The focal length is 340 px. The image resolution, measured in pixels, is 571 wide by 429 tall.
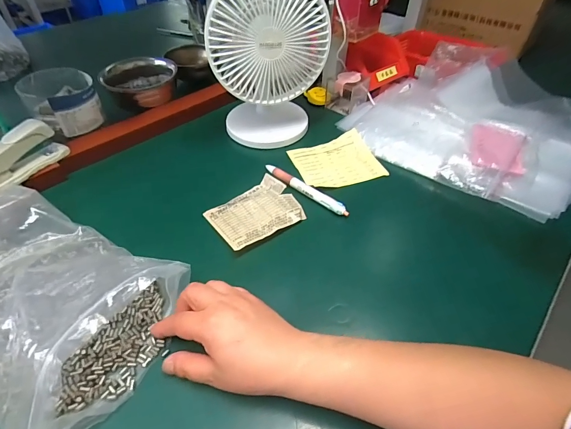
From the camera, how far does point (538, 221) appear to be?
43.5cm

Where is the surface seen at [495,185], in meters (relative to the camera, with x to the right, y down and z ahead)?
(0.281, -0.038, 0.458)

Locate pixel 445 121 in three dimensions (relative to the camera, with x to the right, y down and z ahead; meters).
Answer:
(0.252, -0.146, 0.539)

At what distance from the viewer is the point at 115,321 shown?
338 millimetres

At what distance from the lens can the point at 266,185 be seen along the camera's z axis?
468 mm

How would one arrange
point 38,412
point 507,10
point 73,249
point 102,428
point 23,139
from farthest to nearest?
point 507,10 > point 23,139 > point 73,249 > point 102,428 > point 38,412

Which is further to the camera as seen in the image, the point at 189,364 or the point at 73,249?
the point at 73,249

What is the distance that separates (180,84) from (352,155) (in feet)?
1.243

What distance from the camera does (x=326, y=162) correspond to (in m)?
0.518

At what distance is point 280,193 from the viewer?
450mm

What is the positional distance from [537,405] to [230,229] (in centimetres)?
31.7

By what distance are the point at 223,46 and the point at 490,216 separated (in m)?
0.413

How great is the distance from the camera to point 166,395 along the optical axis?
0.290 m

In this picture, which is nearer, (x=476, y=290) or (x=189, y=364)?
(x=189, y=364)

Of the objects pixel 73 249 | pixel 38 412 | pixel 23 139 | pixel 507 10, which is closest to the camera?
pixel 38 412

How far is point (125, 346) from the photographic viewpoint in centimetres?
31.7

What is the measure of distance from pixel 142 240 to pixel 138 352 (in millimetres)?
316

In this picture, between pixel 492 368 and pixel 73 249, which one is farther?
pixel 73 249

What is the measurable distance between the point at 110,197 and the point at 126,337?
29.9 centimetres

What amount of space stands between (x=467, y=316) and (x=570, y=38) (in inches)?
49.84

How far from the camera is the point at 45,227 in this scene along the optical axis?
39.0cm

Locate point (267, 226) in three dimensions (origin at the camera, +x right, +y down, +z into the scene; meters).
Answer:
(-0.022, 0.014, 0.414)

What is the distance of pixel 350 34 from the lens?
526 mm
